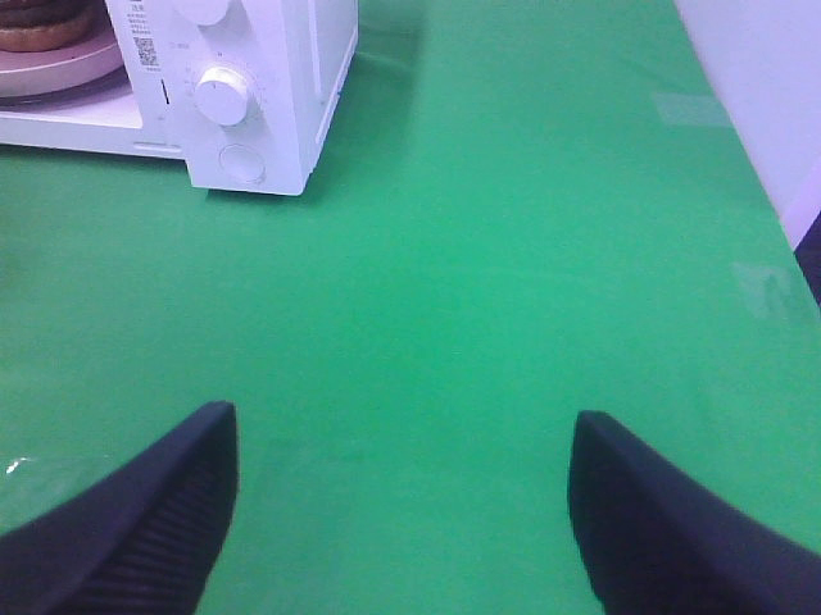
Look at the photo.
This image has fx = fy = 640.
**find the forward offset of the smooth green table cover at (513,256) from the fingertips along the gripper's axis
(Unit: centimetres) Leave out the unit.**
37.5

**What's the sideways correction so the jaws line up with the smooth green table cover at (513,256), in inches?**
right: 3.5

